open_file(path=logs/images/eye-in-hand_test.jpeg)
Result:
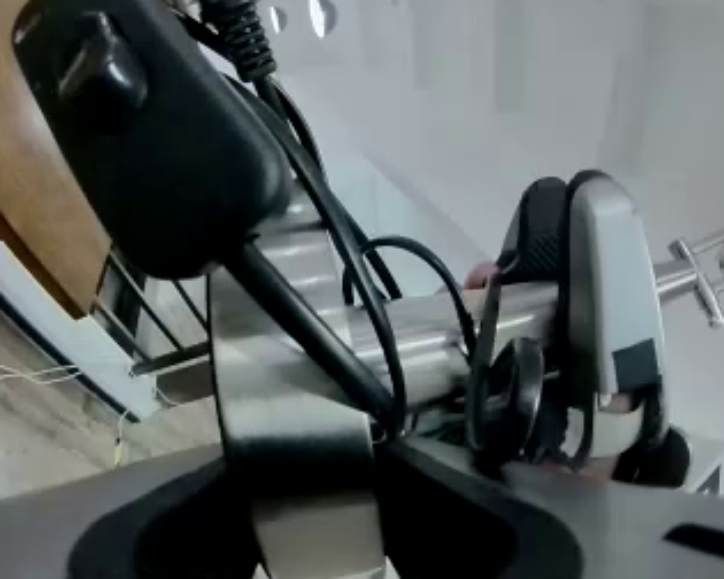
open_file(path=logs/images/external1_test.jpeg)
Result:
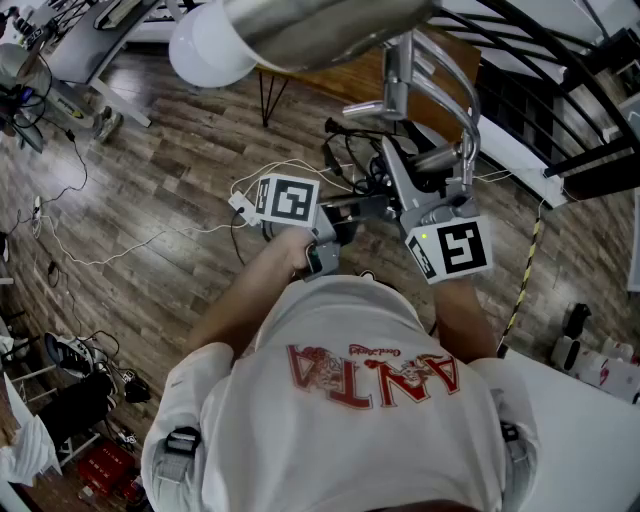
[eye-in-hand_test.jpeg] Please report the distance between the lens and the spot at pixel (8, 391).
0.81 m
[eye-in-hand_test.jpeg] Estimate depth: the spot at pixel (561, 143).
2.92 m
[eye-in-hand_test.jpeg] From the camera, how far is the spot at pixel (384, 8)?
4.20 m
